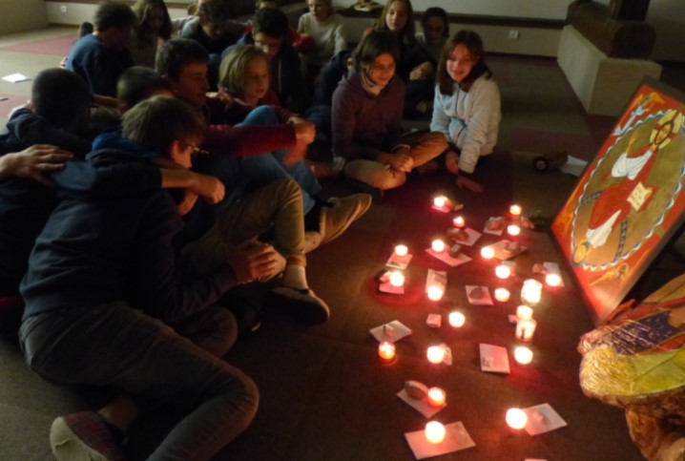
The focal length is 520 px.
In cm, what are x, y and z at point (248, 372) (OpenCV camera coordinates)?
(-34, 52, 190)

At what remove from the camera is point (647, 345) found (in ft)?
4.48

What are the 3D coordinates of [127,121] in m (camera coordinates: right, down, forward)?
(-0.69, -0.35, 1.68)

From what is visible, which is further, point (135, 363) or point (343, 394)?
point (343, 394)

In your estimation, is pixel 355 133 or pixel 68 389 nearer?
pixel 68 389

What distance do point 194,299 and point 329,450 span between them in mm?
645

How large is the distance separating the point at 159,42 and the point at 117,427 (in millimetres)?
3466

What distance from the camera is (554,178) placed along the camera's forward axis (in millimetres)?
3539

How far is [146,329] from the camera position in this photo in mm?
1537

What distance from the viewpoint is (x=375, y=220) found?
300 centimetres

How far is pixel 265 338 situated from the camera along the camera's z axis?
207cm

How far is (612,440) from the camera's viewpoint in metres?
1.66

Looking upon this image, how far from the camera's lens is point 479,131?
3379 mm

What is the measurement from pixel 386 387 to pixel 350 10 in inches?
271

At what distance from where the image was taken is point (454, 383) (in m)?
1.87

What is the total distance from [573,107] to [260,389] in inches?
180

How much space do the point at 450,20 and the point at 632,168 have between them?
5.91m

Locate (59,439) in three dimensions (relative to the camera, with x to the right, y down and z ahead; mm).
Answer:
(-796, 588, 1470)

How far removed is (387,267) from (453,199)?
37.6 inches

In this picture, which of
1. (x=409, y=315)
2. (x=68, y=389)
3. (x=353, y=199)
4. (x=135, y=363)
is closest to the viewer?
(x=135, y=363)

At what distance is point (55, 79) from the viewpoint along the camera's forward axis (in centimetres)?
196

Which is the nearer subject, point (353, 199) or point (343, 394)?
point (343, 394)

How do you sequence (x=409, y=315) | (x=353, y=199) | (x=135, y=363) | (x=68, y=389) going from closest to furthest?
(x=135, y=363) < (x=68, y=389) < (x=409, y=315) < (x=353, y=199)
